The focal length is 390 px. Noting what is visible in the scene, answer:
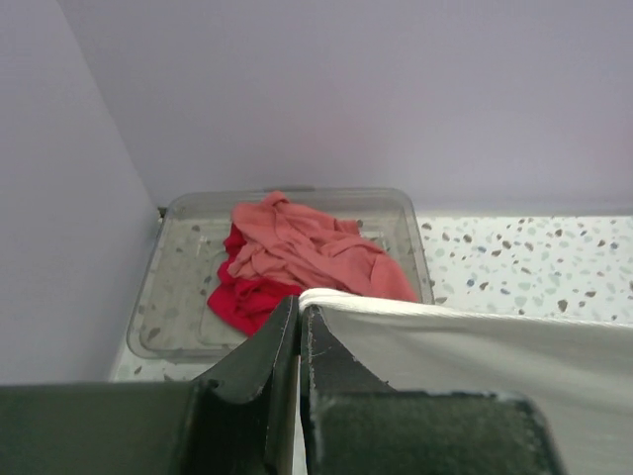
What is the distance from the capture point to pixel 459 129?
24.94 inches

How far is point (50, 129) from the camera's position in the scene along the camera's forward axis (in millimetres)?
487

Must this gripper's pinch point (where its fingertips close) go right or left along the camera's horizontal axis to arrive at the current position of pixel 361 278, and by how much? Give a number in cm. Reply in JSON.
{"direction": "right", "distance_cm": 6.6}

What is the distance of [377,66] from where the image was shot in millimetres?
555

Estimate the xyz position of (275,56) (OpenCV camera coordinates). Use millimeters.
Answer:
(-67, -260, 544)

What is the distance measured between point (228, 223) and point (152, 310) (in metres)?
0.21

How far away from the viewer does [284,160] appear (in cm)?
68.6

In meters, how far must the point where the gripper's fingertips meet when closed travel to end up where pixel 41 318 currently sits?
0.48

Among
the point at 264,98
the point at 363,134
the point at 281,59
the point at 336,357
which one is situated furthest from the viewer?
the point at 363,134

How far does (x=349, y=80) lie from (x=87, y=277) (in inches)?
19.11

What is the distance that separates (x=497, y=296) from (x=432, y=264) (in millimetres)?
118

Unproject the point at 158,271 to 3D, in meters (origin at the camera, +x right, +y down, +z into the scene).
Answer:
(-0.293, 0.055, 0.685)

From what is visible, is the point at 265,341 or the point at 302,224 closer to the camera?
the point at 265,341

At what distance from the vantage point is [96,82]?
57.3cm

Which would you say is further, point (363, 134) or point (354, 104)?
point (363, 134)

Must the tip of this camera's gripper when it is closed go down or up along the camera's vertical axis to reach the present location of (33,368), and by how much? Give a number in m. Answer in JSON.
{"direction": "down", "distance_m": 0.130}

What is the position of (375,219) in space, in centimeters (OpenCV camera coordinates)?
(9.8, -4.0, 72.3)

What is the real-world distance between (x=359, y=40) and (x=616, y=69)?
0.38 metres

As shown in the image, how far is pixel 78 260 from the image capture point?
21.41 inches

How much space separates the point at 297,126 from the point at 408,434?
635mm

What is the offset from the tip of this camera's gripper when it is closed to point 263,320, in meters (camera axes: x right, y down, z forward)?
(-0.082, 0.096, 0.437)

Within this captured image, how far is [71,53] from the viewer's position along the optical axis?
523 millimetres

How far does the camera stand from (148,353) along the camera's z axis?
511 millimetres

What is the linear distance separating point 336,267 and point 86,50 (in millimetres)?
471

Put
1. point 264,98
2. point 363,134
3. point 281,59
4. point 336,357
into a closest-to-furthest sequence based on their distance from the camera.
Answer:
point 336,357 → point 281,59 → point 264,98 → point 363,134

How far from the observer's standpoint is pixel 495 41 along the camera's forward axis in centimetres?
52.5

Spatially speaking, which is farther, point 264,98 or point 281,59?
point 264,98
